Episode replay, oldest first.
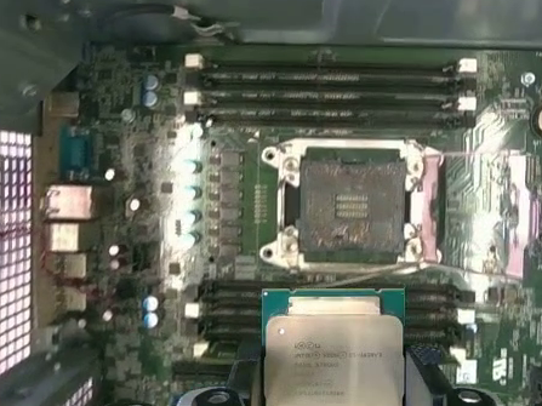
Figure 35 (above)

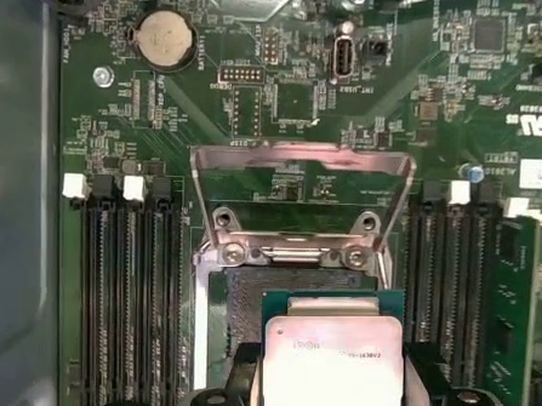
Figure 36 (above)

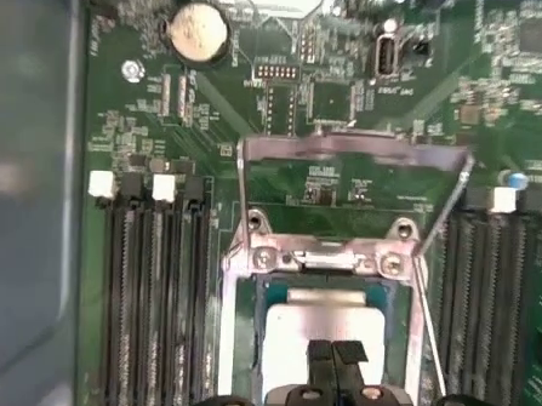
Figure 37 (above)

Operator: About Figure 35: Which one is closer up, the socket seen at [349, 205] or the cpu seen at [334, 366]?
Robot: cpu
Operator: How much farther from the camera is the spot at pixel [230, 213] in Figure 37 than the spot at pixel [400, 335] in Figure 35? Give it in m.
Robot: 0.031
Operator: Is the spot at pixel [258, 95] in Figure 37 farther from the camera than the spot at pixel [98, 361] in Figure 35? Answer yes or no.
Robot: No.
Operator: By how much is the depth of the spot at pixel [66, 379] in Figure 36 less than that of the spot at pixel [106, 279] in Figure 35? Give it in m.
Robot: 0.086
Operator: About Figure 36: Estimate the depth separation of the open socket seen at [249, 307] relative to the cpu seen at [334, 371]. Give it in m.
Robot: 0.037
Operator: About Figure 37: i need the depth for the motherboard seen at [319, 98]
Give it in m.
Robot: 0.175
